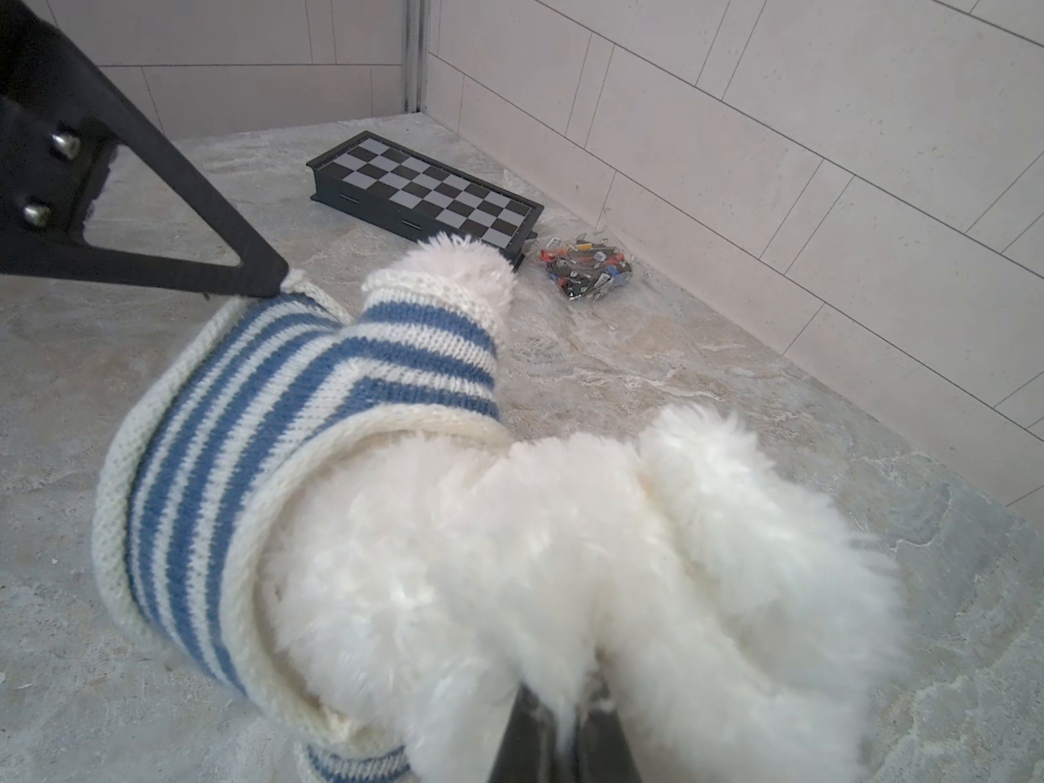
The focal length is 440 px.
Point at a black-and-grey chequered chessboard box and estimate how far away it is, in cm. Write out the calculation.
Location: (380, 181)
Opposite edges: (318, 156), (524, 240)
Span in the image = sqrt((524 - 318)**2 + (240 - 156)**2) = 222 px
Real span ~ 25.0 cm
Distance from the camera = focal length * real span / span in the image = 440 * 25.0 / 222 = 49.5 cm
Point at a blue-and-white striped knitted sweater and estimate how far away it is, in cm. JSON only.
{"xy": [293, 379], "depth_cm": 12.5}
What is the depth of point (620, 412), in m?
0.44
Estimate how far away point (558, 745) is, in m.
0.07
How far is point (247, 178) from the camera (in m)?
0.51
